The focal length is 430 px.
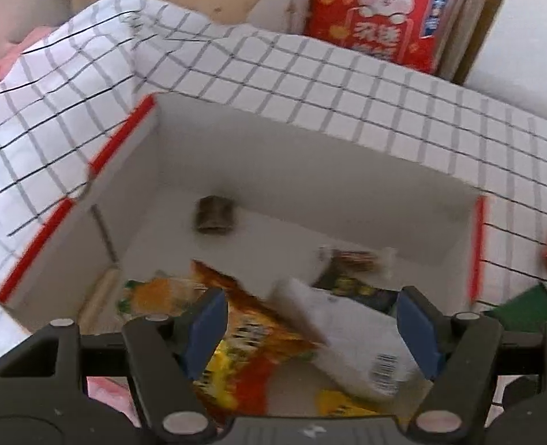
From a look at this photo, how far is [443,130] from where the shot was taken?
49.2 centimetres

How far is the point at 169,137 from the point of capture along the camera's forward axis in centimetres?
36.5

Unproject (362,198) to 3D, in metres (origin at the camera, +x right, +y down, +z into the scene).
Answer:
(0.072, -0.019, 0.347)

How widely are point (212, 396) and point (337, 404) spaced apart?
90 mm

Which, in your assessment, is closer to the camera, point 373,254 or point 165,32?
point 373,254

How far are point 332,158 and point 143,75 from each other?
30.1cm

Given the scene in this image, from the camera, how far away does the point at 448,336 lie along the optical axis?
0.097 meters

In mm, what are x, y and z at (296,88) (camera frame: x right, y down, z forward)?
(27, -165, 517)

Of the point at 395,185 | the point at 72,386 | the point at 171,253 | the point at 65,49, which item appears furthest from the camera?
the point at 65,49

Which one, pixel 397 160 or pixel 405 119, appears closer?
pixel 397 160

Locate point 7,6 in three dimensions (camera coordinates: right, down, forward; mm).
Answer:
(-422, -318, 513)

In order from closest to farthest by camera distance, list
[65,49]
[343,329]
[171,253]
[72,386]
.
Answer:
[72,386] < [343,329] < [171,253] < [65,49]

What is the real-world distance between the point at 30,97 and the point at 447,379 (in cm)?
52.7

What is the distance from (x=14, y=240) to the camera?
0.363 metres

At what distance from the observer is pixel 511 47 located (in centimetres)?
100.9

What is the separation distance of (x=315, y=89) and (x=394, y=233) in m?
0.242

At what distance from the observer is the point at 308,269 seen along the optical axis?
370 mm

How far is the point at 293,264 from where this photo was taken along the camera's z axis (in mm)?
372

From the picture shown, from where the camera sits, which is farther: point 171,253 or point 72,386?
point 171,253

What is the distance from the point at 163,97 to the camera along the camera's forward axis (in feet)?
1.105

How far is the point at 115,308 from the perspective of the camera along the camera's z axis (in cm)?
33.6

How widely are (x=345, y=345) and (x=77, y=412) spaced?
24.4 cm

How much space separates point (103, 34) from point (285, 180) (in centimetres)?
33.4
